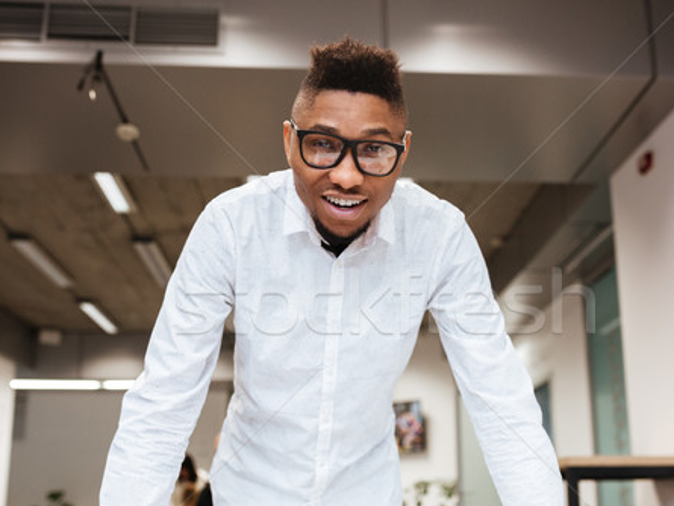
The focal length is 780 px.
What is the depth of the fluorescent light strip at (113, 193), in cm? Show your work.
Edge pixels: (102, 172), (127, 214)
Real size ≈ 29.3 cm
Apparent size = √((127 − 102)² + (214 − 172)²) = 49 px
Depth = focal length × real size / apparent size = 780 × 29.3 / 49 = 466.4 cm
